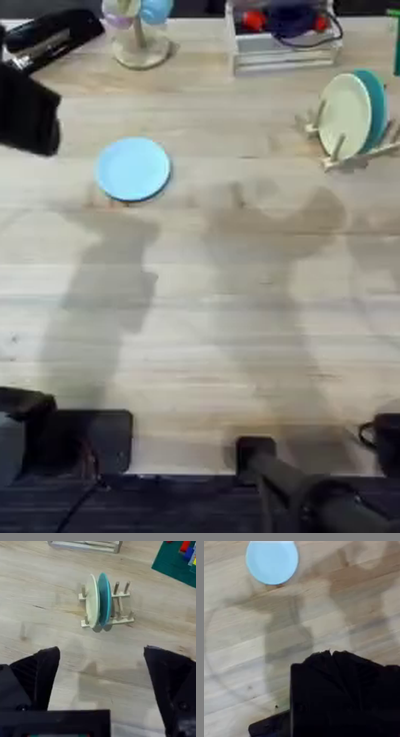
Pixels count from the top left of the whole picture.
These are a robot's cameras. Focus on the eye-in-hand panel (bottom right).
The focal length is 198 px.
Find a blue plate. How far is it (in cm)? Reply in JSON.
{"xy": [272, 561], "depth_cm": 44.2}
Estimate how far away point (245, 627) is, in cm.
45.7
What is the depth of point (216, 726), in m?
0.475
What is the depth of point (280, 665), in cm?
47.9
